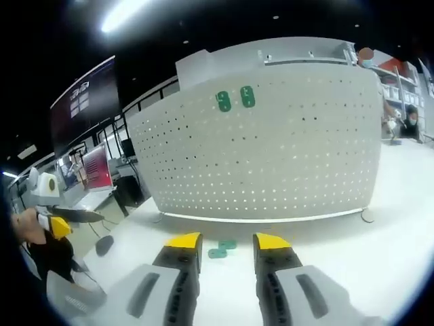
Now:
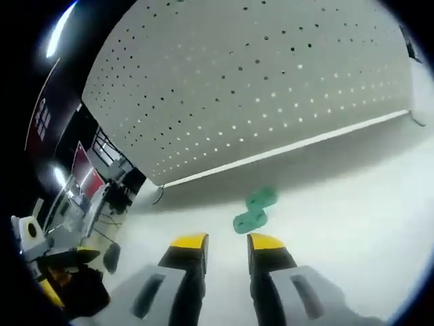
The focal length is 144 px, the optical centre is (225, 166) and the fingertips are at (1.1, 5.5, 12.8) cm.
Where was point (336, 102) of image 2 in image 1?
[312, 192]
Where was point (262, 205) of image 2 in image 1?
[227, 248]
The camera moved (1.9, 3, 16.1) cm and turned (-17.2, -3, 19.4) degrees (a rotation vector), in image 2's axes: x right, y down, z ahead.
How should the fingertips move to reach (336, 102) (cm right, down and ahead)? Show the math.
In image 1: (312, 192)
Lens distortion: too large to triangulate
Estimated depth ≈ 15.1 cm
Right of the camera ≈ 16.7 cm
Down from the camera ≈ -9.7 cm
From the fingertips = (right, down, depth) - fingertips = (16.7, -9.7, 15.1) - (1.1, 5.5, 12.8) = (15.6, -15.2, 2.3) cm
Between the fingers? no
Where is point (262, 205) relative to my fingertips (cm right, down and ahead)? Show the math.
In image 1: (227, 248)
Lens distortion: too large to triangulate
Estimated depth ≈ 18.3 cm
Right of the camera ≈ 5.0 cm
Down from the camera ≈ 5.2 cm
From the fingertips = (right, down, depth) - fingertips = (5.0, 5.2, 18.3) - (1.1, 5.5, 12.8) = (3.9, -0.3, 5.5) cm
Between the fingers? no
